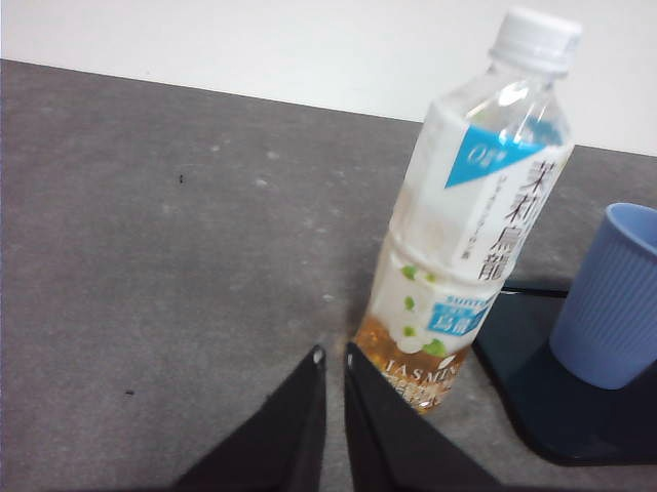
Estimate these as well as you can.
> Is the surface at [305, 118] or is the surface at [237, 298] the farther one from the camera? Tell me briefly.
The surface at [305, 118] is further away.
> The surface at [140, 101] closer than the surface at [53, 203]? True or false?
False.
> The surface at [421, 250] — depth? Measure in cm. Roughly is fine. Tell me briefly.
Roughly 22 cm.
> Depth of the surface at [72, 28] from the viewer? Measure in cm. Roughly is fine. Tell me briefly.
Looks like 59 cm.
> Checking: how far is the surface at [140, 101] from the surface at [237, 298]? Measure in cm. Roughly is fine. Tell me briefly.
About 37 cm.
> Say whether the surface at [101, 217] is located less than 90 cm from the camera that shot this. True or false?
True.
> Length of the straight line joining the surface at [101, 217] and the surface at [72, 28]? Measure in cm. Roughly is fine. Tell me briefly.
Around 37 cm, point to point.
